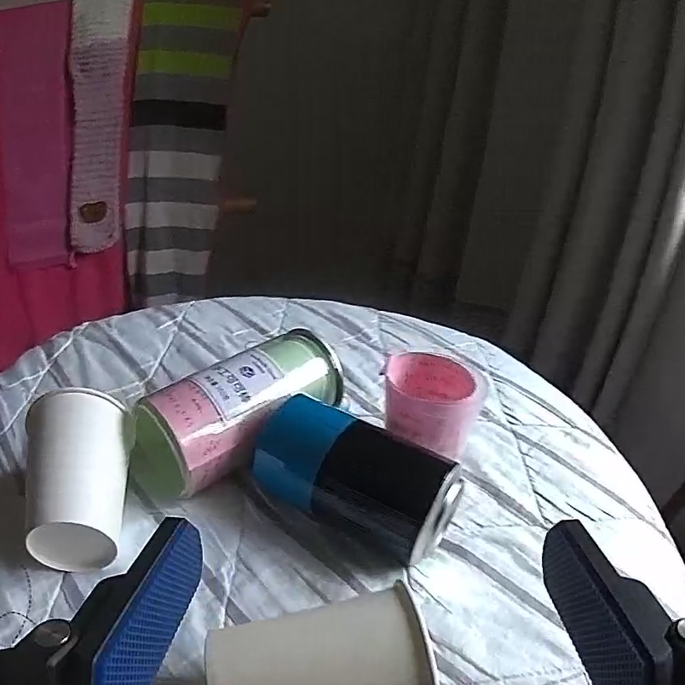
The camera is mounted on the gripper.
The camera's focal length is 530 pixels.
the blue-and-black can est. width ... 6.3 cm
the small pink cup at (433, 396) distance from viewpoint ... 34.9 cm
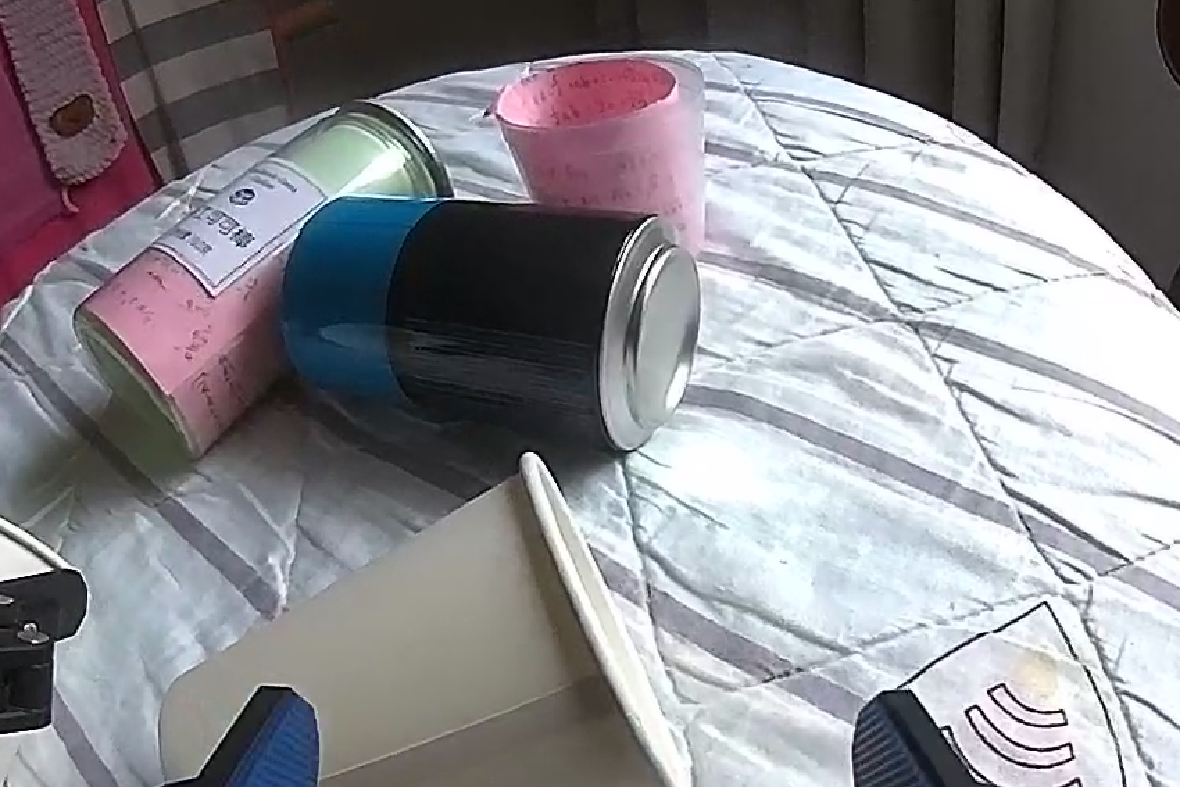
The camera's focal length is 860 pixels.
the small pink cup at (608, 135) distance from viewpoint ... 24.7 cm
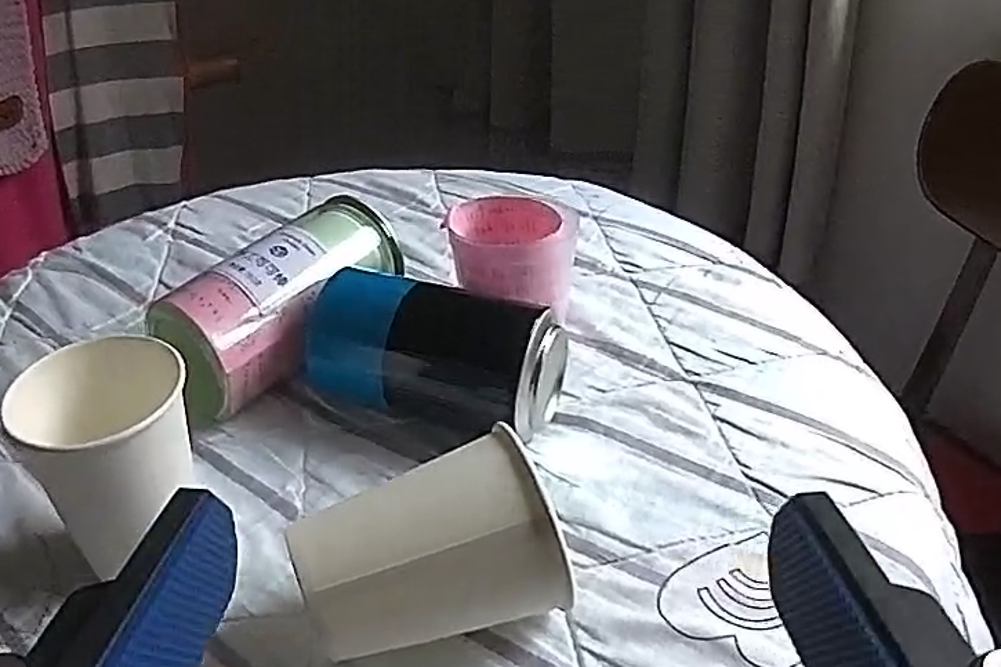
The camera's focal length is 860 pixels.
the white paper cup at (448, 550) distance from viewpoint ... 27.0 cm
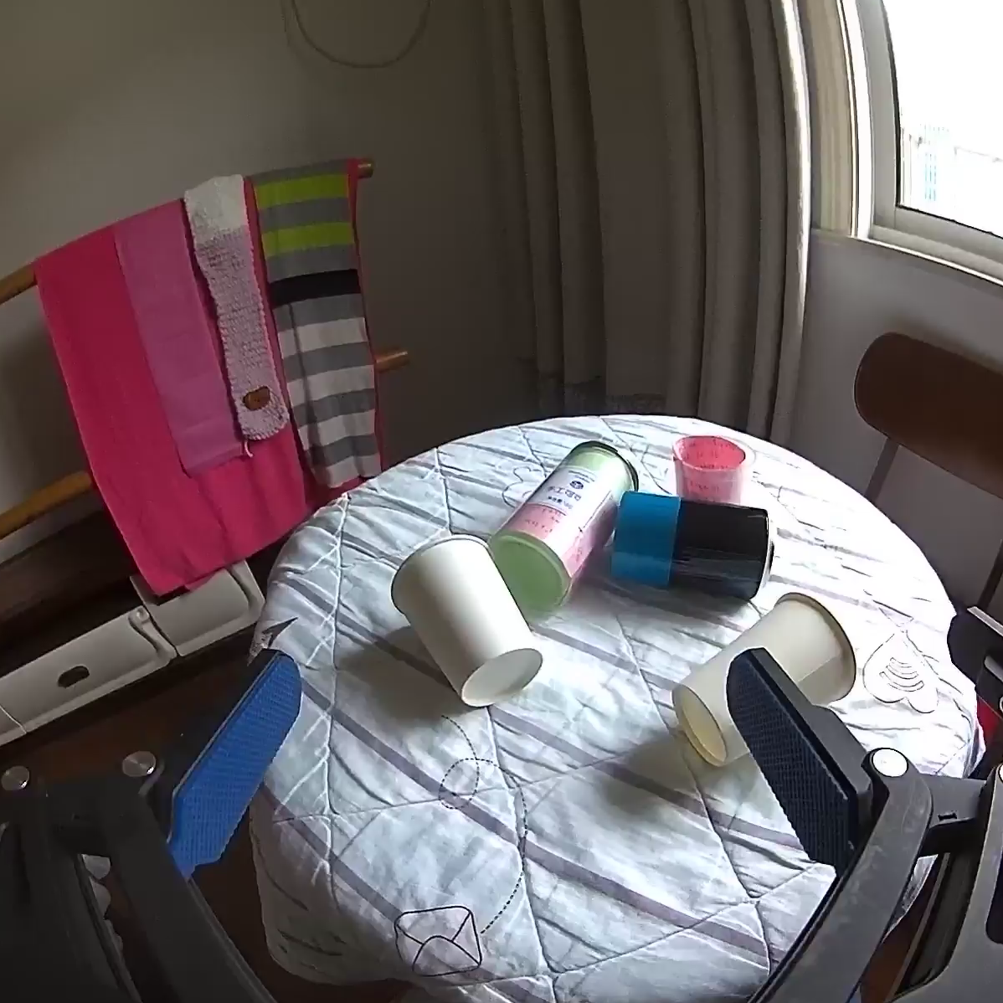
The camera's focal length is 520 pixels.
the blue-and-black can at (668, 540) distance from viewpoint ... 33.8 cm
